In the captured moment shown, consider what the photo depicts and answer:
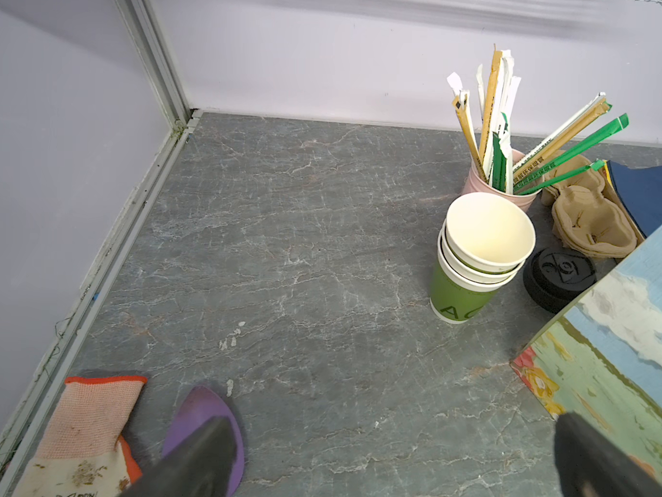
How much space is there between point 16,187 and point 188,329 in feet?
0.77

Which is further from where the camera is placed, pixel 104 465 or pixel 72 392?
pixel 72 392

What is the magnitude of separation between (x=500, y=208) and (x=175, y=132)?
625 mm

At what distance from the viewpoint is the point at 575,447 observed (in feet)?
0.24

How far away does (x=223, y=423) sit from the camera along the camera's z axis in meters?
0.10

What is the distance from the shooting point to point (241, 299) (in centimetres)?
43.3

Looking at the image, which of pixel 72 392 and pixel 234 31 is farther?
pixel 234 31

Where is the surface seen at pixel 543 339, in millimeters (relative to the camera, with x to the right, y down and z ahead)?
(219, 88, 302)

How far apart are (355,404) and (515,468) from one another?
0.570 feet

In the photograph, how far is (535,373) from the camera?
1.086 ft

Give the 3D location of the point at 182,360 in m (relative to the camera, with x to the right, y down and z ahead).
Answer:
(-0.158, 0.116, 0.393)

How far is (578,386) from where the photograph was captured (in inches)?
11.52

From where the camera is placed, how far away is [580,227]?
0.46 meters

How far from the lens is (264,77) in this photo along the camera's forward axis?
2.106 feet

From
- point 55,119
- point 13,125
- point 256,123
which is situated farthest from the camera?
point 256,123

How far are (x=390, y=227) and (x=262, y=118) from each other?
0.34 metres

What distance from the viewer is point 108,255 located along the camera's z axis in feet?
1.77
